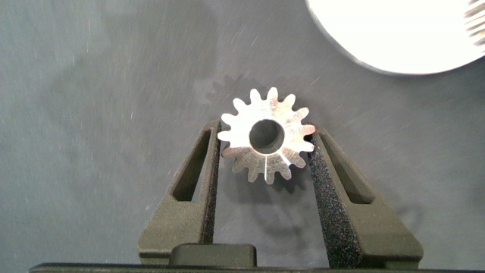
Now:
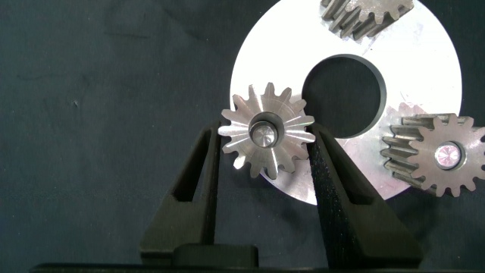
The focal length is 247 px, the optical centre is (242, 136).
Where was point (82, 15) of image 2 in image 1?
out of view
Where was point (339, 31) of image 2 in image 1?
out of view
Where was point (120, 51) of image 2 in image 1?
out of view
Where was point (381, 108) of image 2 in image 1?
out of view
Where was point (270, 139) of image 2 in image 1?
moved
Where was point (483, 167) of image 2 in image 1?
out of view
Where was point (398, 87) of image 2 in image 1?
out of view
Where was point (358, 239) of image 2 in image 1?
on the gripper
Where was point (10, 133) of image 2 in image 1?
out of view
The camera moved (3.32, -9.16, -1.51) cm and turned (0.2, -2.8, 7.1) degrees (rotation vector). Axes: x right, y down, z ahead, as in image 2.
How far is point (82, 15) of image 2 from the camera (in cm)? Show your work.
Match in image 1: out of view, so can't triangulate
Depth ≈ 15.9 cm
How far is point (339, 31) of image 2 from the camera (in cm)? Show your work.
Match in image 1: out of view, so can't triangulate
Depth ≈ 14.7 cm
